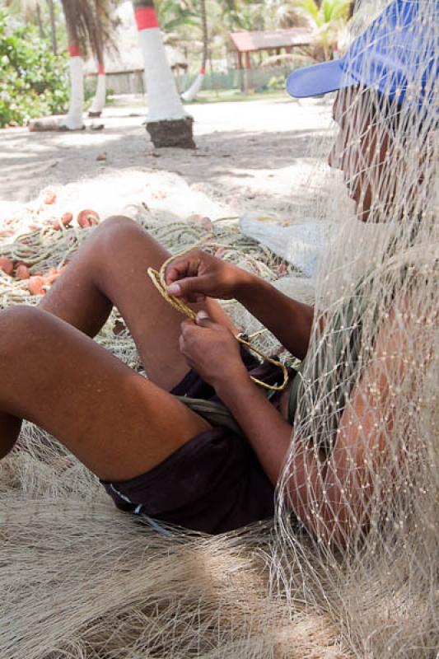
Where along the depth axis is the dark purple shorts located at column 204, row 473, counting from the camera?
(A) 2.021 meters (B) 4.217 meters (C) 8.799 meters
A

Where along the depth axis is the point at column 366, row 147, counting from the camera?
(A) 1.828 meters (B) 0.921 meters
A

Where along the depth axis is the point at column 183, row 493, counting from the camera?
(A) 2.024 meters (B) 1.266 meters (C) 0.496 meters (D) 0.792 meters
A

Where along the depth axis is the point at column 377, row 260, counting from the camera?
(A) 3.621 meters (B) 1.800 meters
B

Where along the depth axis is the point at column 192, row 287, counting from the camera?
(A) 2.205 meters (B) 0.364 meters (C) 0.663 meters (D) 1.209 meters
A

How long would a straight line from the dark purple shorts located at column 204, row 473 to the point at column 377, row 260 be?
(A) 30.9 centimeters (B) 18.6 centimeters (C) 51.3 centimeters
C

